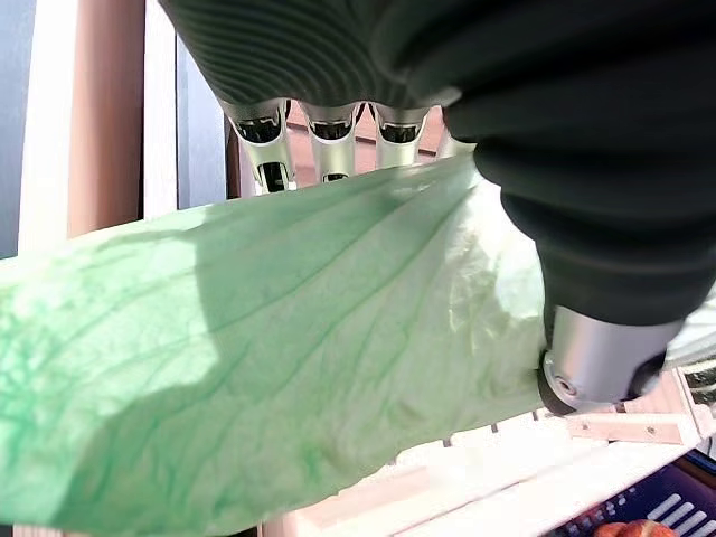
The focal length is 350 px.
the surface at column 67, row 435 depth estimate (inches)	4.4
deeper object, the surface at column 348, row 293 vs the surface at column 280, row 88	surface at column 348, row 293
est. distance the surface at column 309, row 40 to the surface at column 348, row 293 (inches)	3.1
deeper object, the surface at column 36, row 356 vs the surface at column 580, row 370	surface at column 36, row 356
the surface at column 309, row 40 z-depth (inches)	2.5
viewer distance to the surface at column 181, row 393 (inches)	4.6
